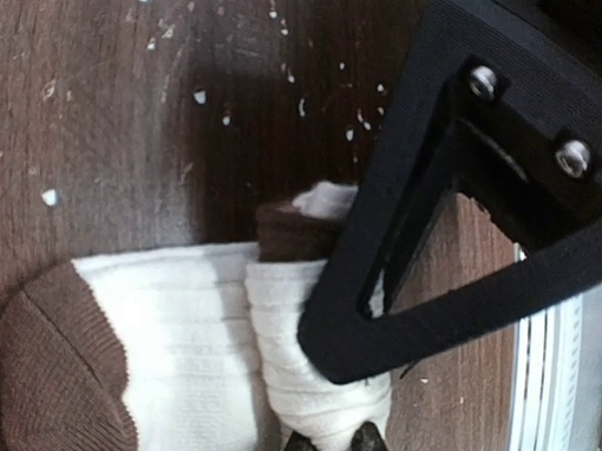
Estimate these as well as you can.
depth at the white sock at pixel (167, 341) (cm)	8
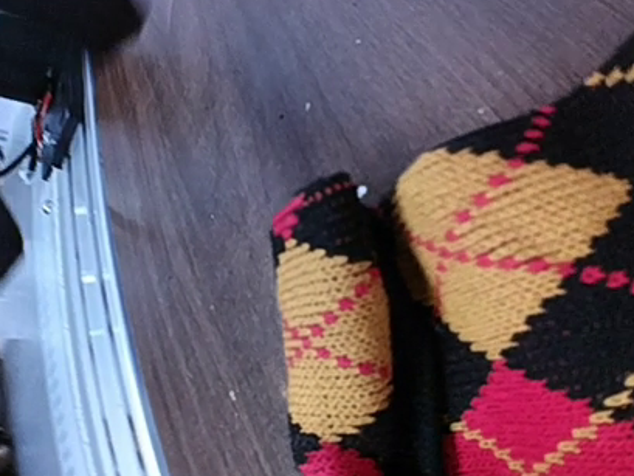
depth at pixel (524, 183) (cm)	7
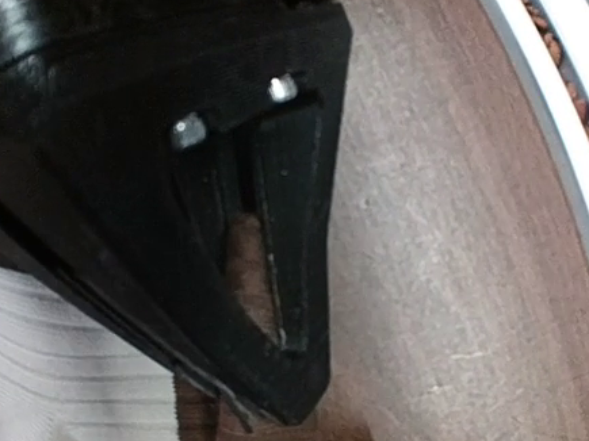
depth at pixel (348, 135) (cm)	12
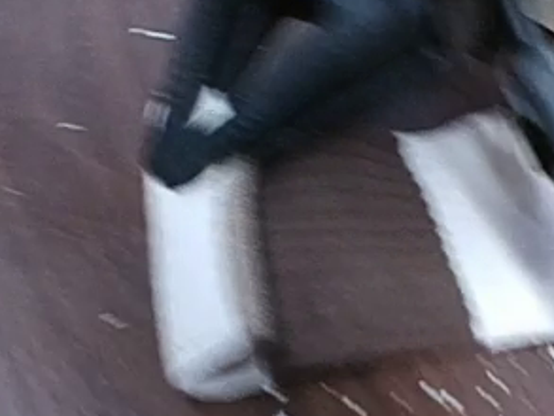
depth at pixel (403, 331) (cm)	17
